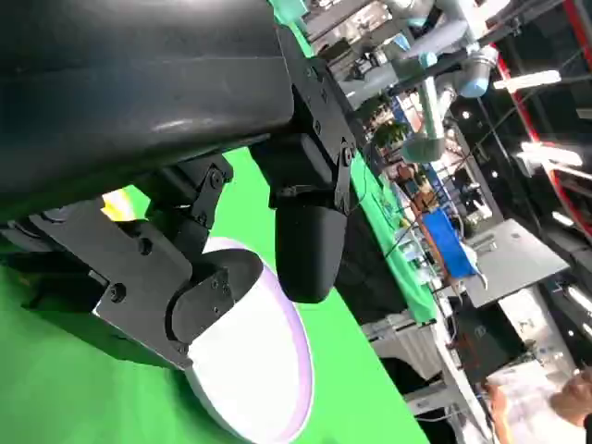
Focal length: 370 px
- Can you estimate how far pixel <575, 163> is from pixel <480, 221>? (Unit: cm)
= 151.9
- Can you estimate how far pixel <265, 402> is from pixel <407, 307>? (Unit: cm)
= 91.1
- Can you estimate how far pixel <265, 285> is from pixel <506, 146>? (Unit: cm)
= 609.5
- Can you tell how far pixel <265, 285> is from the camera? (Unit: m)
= 0.433
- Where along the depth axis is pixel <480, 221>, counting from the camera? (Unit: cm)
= 565.4
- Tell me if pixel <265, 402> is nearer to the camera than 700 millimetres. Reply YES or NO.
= YES
